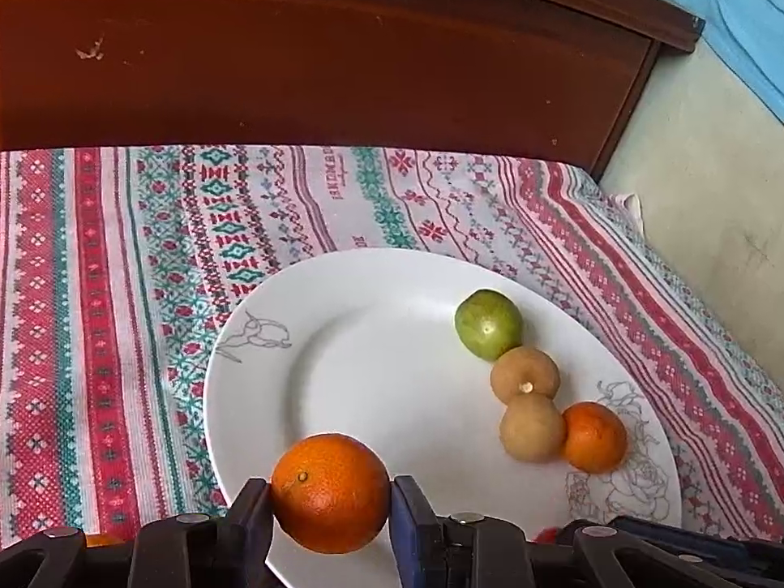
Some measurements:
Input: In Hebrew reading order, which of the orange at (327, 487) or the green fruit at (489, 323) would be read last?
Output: The orange
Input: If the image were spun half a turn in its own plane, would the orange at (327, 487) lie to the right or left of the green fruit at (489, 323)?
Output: Right
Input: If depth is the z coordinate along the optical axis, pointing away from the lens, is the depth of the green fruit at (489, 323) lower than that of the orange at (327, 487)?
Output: No
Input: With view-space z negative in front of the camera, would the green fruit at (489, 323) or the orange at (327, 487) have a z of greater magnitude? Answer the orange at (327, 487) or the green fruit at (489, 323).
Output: The green fruit
